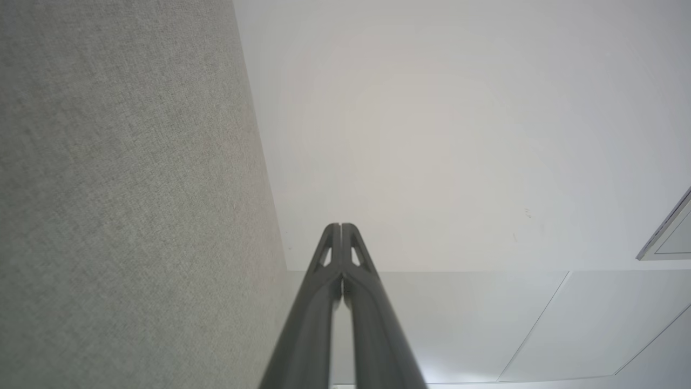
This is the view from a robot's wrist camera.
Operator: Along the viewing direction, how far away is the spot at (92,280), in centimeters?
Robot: 13.5 centimeters
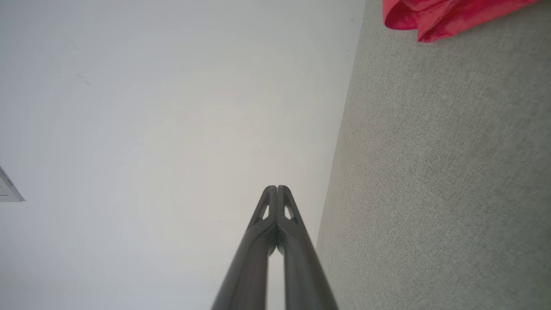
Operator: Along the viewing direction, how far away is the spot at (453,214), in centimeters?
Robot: 14.3 centimeters
